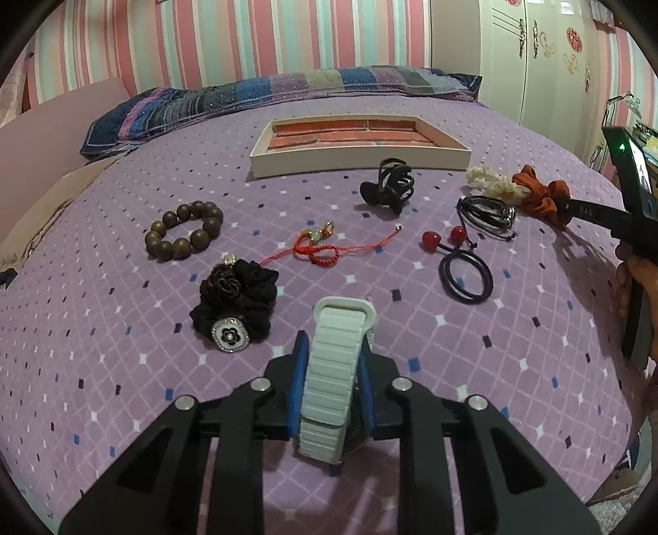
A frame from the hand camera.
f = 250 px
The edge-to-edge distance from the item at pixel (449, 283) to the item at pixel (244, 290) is 116 millimetres.
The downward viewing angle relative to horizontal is 45°.
